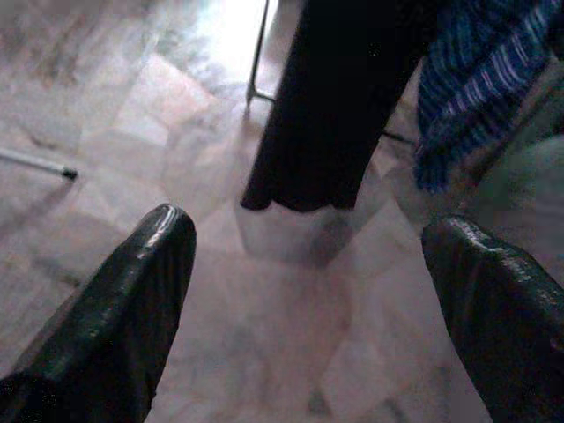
The 3D distance between point 434,127 and point 503,287 comes to 44.4 cm.
The 3D distance between point 218,144 and point 143,107 comes to 26.7 cm.
The 3D distance between point 380,170 and point 90,100 comes to 89.4 cm.
Along the camera's viewing axis, point 143,107 is 108.5 cm out.
The picture puts point 434,127 at a depth of 46.5 cm.
The distance from the camera to point 503,287 is 6.8 cm.
The camera sees point 90,100 at a depth of 106.8 cm.
